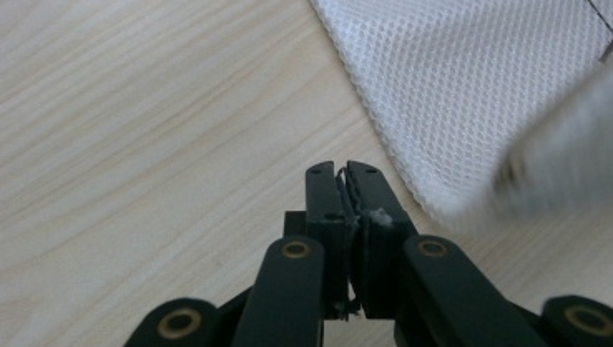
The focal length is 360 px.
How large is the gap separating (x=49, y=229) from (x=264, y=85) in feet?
0.336

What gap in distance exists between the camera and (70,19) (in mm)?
163

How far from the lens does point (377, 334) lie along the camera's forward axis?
0.427 feet

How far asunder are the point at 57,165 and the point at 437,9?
0.179 metres

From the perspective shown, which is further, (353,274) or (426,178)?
(426,178)

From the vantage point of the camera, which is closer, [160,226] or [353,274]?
[353,274]

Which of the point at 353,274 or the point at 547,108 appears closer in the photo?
the point at 353,274

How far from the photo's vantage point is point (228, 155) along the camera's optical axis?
0.148m

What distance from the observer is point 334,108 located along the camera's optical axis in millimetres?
154

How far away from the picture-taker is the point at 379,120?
0.503 feet

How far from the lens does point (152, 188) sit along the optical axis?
0.143 metres

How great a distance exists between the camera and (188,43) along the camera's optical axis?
16.1 cm

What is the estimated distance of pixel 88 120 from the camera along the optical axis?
0.495 feet

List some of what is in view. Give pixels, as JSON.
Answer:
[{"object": "flat mesh", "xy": [477, 75]}]

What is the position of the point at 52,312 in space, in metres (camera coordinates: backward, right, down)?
(-0.132, -0.092, 0.051)

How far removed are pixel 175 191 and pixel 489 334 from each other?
0.123 meters

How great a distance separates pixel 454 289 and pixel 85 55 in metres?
0.174

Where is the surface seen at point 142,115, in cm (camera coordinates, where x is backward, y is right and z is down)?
(-15.1, -6.9, -2.5)
